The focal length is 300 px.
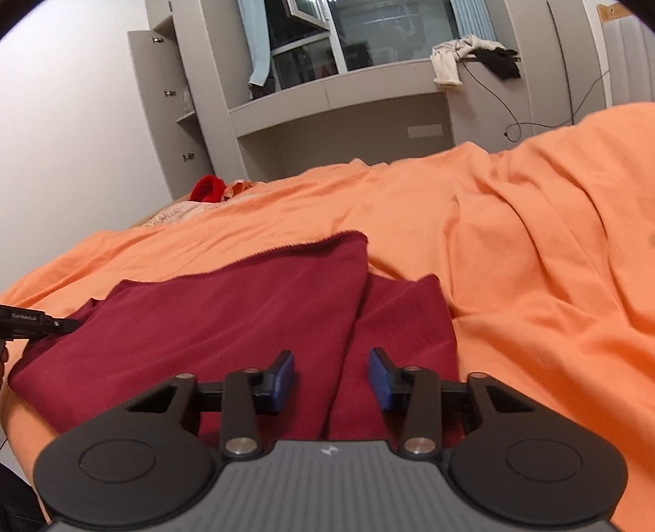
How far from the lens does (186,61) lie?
5.183 ft

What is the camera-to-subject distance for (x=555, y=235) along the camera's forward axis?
0.720ft

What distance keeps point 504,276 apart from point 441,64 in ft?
5.132

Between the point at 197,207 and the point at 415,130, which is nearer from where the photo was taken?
the point at 197,207

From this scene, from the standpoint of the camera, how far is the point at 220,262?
1.331 ft

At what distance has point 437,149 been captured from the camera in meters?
1.993

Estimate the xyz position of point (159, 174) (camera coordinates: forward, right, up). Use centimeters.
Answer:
(187.1, -128.7, 83.4)

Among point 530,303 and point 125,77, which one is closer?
point 530,303

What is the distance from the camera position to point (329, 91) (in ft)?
4.985

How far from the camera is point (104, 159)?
1440 millimetres

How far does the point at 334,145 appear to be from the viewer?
222.3 centimetres

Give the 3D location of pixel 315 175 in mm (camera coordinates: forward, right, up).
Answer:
(1216, -73, 472)

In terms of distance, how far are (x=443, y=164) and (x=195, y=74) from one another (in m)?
2.109

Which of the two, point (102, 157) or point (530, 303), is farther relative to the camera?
point (102, 157)

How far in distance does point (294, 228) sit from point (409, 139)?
199.1cm

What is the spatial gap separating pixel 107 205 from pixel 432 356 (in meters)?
2.121

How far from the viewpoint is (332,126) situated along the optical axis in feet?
7.014

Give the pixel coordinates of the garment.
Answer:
(229, 319)
